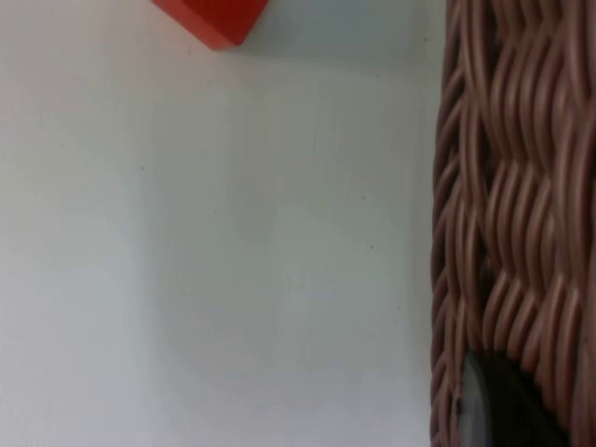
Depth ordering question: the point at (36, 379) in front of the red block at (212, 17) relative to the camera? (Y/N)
N
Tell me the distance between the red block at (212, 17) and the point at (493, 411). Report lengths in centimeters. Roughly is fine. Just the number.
13
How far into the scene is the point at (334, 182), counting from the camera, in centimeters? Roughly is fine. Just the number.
23
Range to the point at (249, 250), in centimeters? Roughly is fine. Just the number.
22
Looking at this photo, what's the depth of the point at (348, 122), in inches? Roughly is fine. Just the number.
9
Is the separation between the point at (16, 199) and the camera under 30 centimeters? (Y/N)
Y
